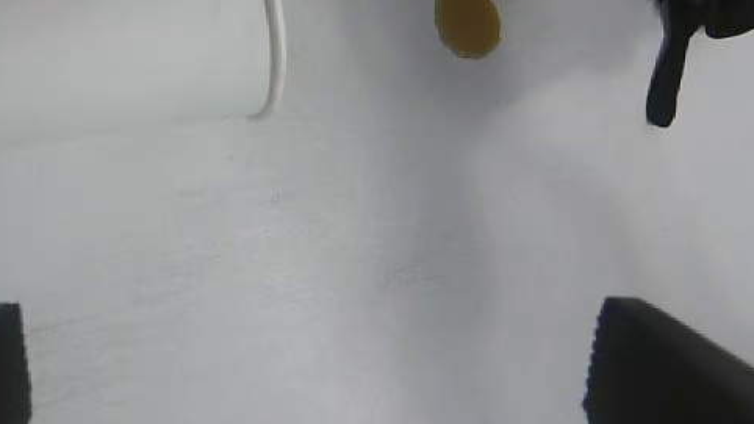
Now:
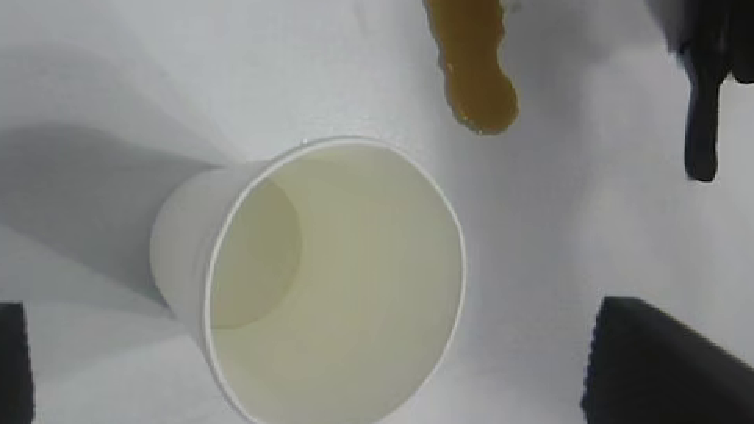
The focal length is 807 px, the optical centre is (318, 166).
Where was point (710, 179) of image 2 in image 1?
[668, 124]
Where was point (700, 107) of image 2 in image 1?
[668, 55]
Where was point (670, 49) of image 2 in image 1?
out of view
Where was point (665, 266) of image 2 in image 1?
[613, 203]
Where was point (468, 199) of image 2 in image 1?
[442, 119]
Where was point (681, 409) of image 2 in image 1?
on the gripper
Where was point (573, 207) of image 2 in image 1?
[537, 138]
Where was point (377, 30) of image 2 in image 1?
out of view
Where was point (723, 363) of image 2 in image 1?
on the gripper
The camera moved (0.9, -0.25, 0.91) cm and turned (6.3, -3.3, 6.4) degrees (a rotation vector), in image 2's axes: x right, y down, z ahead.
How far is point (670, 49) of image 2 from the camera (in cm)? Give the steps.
Match in image 1: out of view, so can't triangulate
Depth by eye ≈ 33.5 cm
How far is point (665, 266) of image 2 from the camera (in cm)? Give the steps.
Match in image 1: (613, 203)
Lens distortion: small
Without the rotation = (613, 203) rotated by (-6.3, 3.3, -6.4) degrees = (677, 257)
Disparity in x = 677 - 665 = 12 px
Pixels from centre = 677 - 318 = 359 px
Depth = (focal length * move right - pixels from centre * move ahead) / disparity = (807 * 0.9 - 359 * 0.91) / 12 = (726.3 - 326.69) / 12 = 399.61 / 12 = 33.3 cm
